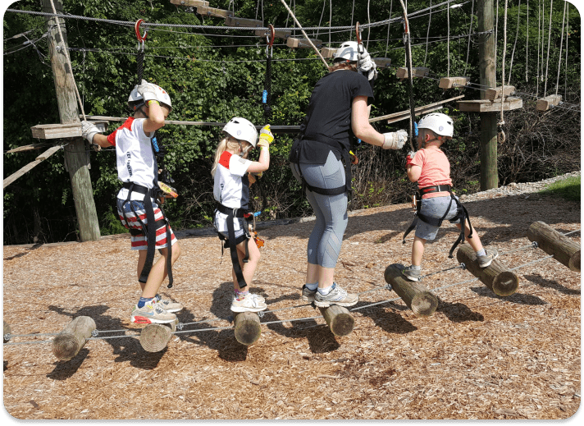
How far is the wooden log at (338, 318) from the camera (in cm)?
393.6
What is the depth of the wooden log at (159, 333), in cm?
383.8
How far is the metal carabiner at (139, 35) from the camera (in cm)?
493.8
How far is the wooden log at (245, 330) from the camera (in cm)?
388.3
